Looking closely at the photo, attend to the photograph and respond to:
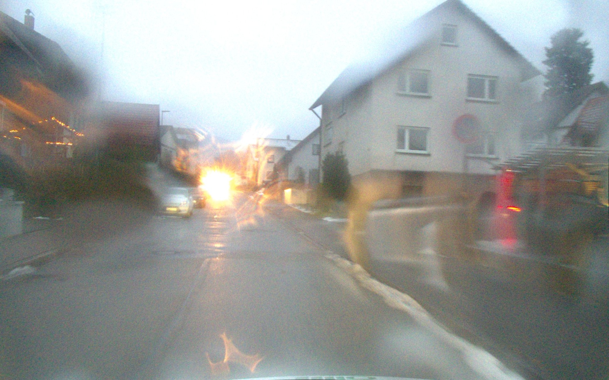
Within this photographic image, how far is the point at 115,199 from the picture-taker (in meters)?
23.4

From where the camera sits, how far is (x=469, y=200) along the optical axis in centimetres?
2740

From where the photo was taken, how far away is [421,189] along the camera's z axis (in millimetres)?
26997

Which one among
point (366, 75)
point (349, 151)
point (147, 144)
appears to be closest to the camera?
point (366, 75)

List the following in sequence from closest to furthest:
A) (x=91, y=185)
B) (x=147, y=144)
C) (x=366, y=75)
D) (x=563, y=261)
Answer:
(x=563, y=261)
(x=91, y=185)
(x=366, y=75)
(x=147, y=144)

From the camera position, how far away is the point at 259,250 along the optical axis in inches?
520

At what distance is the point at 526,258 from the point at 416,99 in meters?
18.6

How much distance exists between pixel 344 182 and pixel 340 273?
17.1m

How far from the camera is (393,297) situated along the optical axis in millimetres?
7467

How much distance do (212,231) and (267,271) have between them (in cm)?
860

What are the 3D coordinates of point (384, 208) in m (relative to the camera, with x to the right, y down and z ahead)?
(3.87, 1.08, 26.45)

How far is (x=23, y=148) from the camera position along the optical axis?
25.6m

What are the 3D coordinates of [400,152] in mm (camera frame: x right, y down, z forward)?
(4762, -1711, 26857)

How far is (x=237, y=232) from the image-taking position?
1840 centimetres

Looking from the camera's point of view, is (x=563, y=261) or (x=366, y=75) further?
(x=366, y=75)

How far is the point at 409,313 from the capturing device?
6.75m

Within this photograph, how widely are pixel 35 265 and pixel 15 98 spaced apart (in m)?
18.2

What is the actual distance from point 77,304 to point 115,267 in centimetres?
325

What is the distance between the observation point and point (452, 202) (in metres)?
27.3

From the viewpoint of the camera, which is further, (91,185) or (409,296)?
(91,185)

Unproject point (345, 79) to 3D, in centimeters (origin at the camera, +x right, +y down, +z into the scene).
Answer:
(224, -637, 3196)

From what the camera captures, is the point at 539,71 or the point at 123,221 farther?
the point at 539,71

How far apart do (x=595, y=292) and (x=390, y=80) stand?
2104cm
